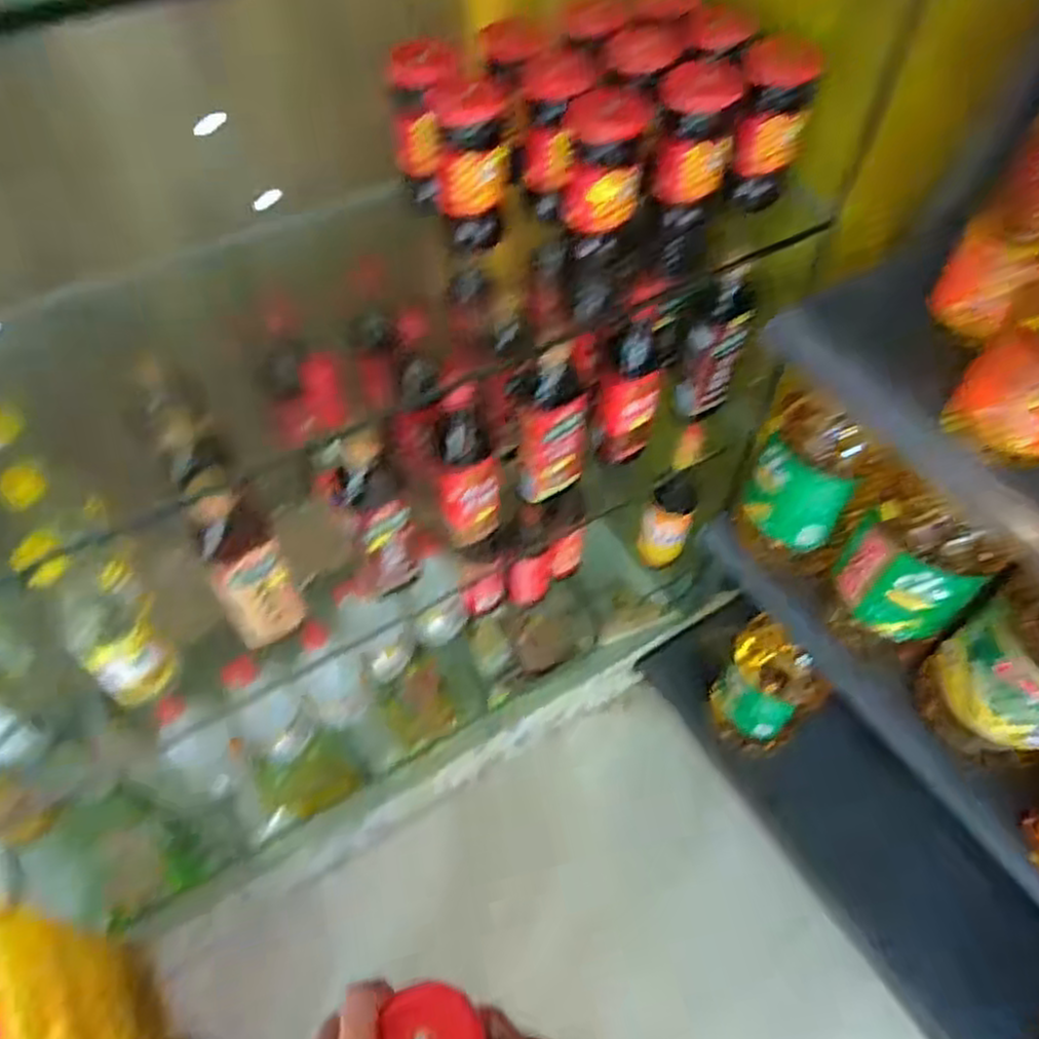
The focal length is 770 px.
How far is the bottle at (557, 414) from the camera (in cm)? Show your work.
Endpoints: (553, 345), (552, 498)
Real size ~ 17.3 cm
Size in the image = sqrt((553 - 552)**2 + (498 - 345)**2) = 153 px
Distance = focal length * real size / size in the image = 770 * 17.3 / 153 = 87.1 cm
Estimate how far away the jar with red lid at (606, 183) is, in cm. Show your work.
Endpoints: (613, 86), (599, 254)
Real size ~ 14.8 cm
Size in the image = sqrt((613 - 599)**2 + (254 - 86)**2) = 169 px
Distance = focal length * real size / size in the image = 770 * 14.8 / 169 = 67.4 cm
